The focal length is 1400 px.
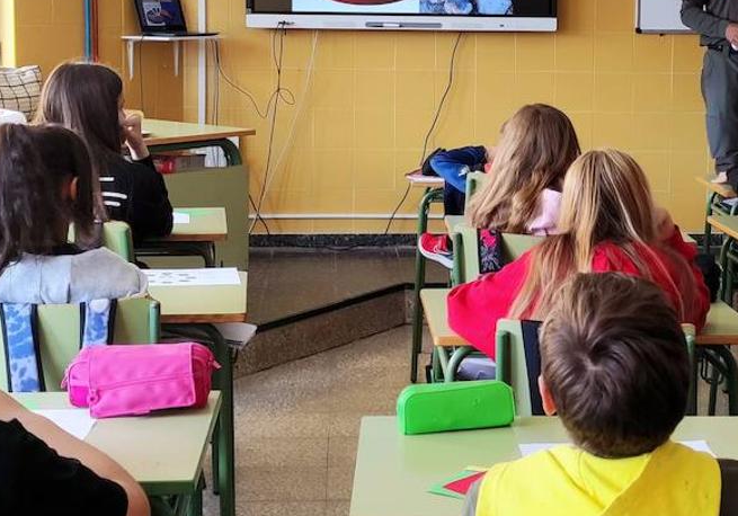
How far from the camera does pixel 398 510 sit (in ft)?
6.36

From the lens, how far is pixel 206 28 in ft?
24.0

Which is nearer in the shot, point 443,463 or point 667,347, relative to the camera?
point 667,347

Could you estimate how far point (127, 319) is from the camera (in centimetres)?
269

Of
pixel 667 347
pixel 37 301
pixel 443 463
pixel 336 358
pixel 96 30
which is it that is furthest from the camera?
pixel 96 30

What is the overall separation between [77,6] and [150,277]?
389cm

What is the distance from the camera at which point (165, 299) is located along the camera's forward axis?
3.18 metres

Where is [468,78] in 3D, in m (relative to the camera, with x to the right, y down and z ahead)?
(0.53, -0.95, 7.40)

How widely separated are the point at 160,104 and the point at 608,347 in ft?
19.3

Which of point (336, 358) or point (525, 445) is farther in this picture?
point (336, 358)

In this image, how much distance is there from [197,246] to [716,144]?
10.5ft

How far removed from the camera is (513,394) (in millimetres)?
2564

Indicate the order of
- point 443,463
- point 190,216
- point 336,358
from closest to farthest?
point 443,463
point 190,216
point 336,358

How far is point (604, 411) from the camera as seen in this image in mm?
1707

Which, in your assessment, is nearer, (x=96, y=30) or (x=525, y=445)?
(x=525, y=445)

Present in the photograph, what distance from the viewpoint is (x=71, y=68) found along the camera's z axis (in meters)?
4.01

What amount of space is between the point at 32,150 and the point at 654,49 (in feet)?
17.1

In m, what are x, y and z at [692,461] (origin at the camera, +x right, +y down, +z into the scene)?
(0.39, 0.25, 1.71)

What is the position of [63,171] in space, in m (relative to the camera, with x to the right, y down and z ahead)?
(-0.63, -0.18, 2.87)

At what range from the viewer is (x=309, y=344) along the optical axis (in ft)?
18.8

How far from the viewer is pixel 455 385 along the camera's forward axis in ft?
7.54

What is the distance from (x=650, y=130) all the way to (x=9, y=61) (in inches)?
132

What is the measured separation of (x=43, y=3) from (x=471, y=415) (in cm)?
509
